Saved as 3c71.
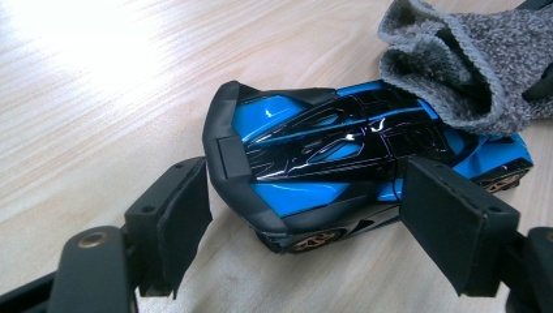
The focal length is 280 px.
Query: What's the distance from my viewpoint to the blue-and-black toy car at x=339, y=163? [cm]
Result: 9.2 cm
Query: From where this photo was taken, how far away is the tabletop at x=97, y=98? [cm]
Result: 15.3 cm
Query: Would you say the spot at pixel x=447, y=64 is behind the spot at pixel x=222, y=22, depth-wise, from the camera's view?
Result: no
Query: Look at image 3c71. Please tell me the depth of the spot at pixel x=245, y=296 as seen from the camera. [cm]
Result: 10.4 cm
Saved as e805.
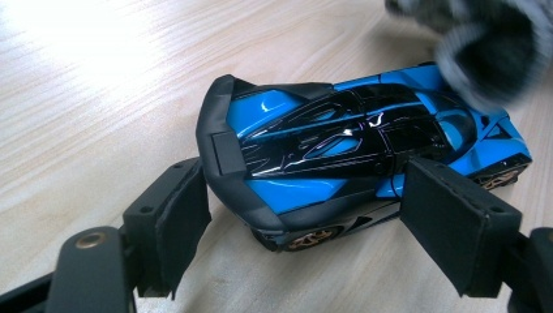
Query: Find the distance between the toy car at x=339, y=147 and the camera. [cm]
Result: 9.3 cm
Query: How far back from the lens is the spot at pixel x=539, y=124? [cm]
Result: 16.6 cm
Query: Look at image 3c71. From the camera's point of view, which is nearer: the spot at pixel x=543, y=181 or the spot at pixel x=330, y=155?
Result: the spot at pixel x=330, y=155
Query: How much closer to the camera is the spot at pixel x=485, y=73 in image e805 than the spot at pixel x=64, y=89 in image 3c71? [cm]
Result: 2.9 cm
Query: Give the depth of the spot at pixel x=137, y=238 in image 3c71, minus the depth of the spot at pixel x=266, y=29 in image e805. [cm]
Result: -13.1 cm
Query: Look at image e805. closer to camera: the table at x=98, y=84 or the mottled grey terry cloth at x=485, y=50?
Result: the mottled grey terry cloth
